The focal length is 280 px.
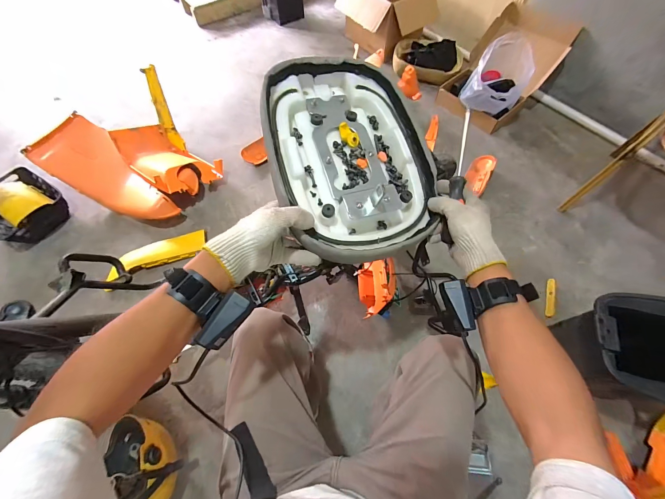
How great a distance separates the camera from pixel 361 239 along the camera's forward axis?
0.450 metres

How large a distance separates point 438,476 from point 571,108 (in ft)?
6.468

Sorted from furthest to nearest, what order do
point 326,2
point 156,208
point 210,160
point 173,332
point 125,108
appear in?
point 326,2 > point 125,108 > point 210,160 > point 156,208 > point 173,332

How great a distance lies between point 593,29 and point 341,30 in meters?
1.434

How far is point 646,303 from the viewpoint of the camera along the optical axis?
0.737 meters

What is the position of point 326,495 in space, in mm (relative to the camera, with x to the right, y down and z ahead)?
(-10, 366, 418)

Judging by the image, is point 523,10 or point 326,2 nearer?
point 523,10

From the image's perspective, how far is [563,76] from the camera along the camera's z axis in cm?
149.8

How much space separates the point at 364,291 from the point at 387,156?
1.896ft

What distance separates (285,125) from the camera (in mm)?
464

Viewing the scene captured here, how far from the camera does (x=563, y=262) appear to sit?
1.128 m

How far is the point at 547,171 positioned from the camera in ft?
4.683

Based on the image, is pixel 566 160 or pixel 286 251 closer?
pixel 286 251

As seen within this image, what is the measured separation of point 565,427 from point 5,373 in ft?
2.660

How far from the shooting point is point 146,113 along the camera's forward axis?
1475mm

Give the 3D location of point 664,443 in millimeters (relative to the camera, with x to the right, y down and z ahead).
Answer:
(954, 559, 808)

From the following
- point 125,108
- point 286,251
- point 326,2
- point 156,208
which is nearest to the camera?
point 286,251

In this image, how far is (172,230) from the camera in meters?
1.186

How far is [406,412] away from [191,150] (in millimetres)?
1413

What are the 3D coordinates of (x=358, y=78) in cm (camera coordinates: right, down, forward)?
(4.9, -31.7, 52.1)

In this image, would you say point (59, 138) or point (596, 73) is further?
point (596, 73)

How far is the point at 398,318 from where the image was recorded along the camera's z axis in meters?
1.025

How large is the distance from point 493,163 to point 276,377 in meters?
1.293
